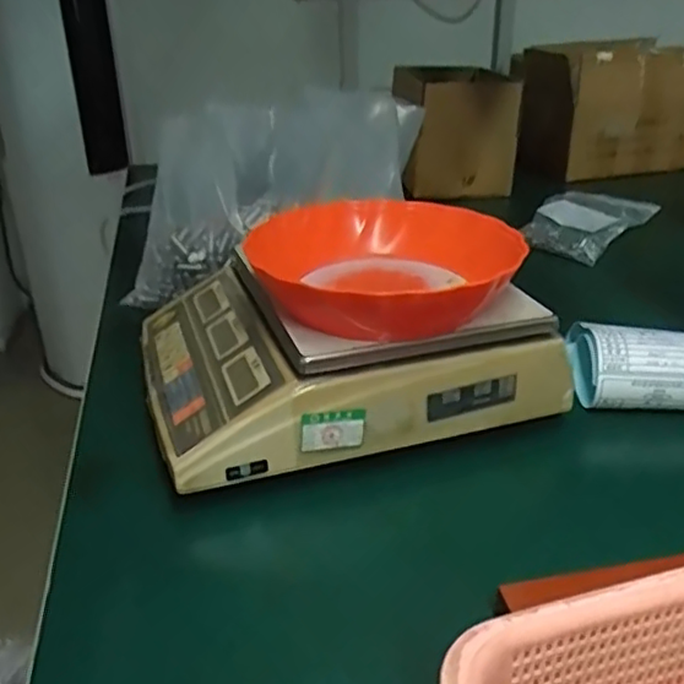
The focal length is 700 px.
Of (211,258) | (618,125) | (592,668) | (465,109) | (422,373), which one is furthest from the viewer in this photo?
(618,125)

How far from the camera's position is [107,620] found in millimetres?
420

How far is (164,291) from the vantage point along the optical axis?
2.624 feet

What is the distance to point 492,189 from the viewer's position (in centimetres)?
124.7

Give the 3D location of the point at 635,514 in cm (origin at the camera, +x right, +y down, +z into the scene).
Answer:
(24.9, 14.6, 59.2)

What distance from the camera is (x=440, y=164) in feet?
4.002

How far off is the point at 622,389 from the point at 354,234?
10.54 inches

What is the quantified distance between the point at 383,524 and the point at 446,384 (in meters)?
0.114

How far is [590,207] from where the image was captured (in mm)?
1036

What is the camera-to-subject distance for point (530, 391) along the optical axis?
0.555 metres

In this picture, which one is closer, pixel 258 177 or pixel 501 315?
pixel 501 315

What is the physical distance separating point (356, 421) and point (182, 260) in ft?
1.135

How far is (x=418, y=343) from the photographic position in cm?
50.7

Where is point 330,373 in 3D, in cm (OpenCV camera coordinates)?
(-0.8, 2.2, 49.2)

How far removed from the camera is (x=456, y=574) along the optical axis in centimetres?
52.8

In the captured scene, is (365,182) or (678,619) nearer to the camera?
(678,619)

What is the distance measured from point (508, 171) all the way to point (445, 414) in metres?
0.814

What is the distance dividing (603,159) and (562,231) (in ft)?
1.391

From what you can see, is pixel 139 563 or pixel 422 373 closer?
pixel 139 563

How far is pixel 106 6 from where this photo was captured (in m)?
1.615

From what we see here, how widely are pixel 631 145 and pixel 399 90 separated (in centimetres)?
46.8

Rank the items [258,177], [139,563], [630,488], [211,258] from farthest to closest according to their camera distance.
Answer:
[258,177], [211,258], [630,488], [139,563]

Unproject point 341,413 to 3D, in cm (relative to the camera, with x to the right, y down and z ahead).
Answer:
(0.0, 5.1, 50.1)
